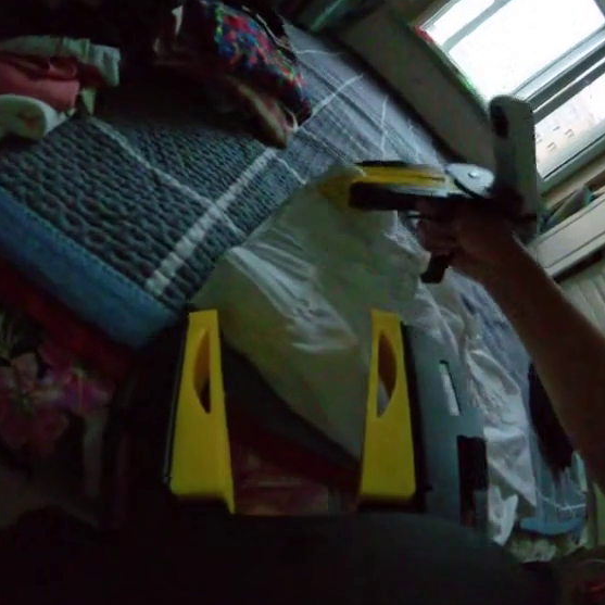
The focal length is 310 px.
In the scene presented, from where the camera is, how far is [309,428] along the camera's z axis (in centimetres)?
23.3

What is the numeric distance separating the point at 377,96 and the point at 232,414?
190.1 centimetres

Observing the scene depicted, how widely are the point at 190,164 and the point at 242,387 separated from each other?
23.4 centimetres

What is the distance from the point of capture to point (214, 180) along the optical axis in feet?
1.00

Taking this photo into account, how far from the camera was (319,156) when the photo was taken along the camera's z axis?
1.741ft

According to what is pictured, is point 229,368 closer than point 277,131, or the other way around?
point 229,368

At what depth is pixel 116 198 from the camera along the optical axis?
216 mm

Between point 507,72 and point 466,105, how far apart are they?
72.0 centimetres

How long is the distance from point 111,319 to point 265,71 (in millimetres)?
373

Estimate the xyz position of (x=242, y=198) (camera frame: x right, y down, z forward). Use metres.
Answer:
(-0.065, -0.115, 0.324)

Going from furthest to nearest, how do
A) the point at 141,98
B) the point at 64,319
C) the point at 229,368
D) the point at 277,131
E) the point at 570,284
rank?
the point at 570,284
the point at 277,131
the point at 141,98
the point at 229,368
the point at 64,319

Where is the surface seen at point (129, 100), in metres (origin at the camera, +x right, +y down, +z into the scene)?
(-0.196, -0.234, 0.274)

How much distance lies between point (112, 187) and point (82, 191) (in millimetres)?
28

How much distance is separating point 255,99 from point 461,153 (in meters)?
2.43

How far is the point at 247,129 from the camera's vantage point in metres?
0.41

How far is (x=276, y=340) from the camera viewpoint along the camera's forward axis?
21.6 cm

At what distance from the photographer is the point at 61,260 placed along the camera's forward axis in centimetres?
16.5

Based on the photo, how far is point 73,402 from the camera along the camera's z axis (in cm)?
14.9

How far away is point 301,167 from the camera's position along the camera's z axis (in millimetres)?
460

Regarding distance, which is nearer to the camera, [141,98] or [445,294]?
[141,98]

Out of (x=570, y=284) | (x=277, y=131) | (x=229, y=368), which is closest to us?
(x=229, y=368)

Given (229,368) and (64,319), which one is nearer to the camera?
(64,319)

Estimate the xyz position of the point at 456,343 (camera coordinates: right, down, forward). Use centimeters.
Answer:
(27.7, 7.2, 50.9)
